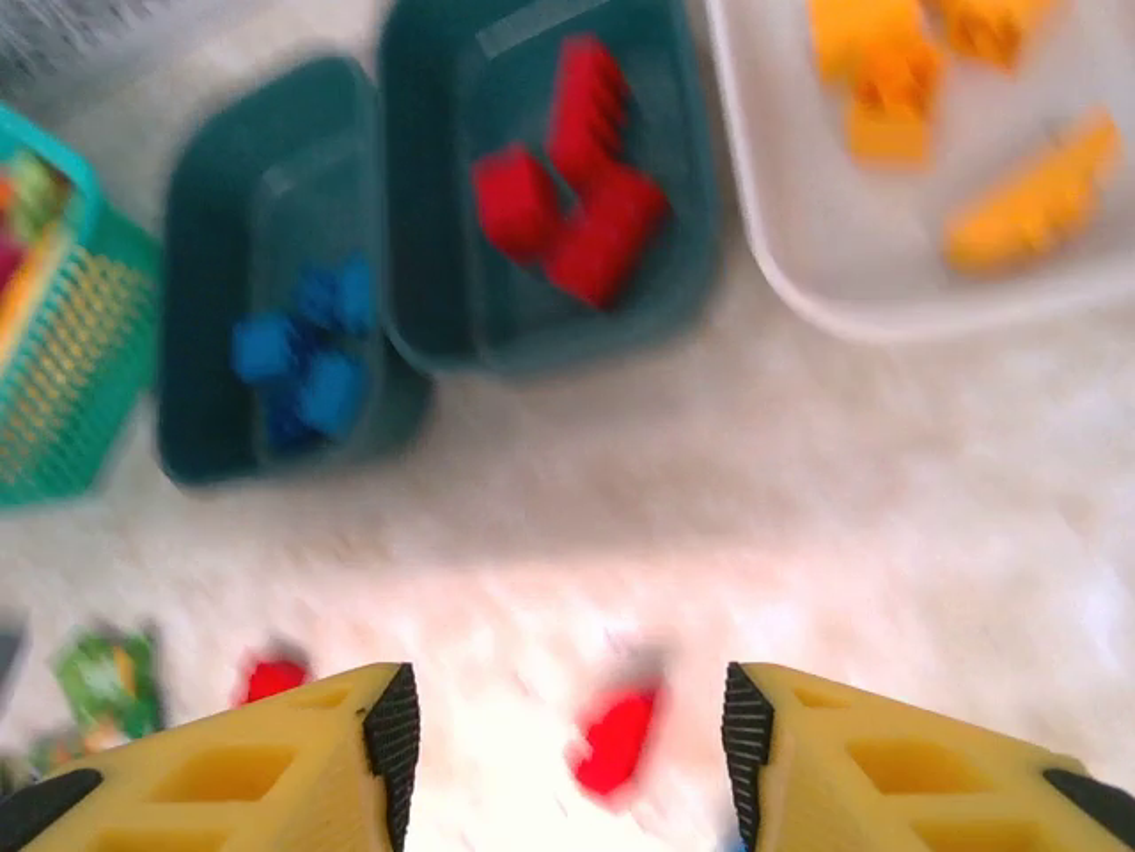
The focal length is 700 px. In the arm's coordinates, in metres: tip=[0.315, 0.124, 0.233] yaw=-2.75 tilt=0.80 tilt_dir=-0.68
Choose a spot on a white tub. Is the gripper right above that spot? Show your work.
White tub: at (834, 247)
Going straight down, the gripper lands at: (805, 629)
Gap right in the picture ≈ 0.026 m
Gap up in the picture ≈ 0.166 m
Picture right, in the arm's axes = (cos(yaw), sin(yaw)) = (cos(-2.75), sin(-2.75)) = (-0.924, -0.382)
Picture up, in the arm's axes = (-sin(yaw), cos(yaw)) = (0.382, -0.924)
Move = gap right × picture right + gap up × picture up = 0.026 × (-0.924, -0.382) + 0.166 × (0.382, -0.924) = (0.039, -0.163) m
New position = tip + move = (0.315, 0.124) + (0.039, -0.163) = (0.354, -0.039) m
Distance to move = √(0.039² + (-0.163)²) = 0.168 m
Lined up (within 0.02 m)? 0.168 ≥ 0.02, so no
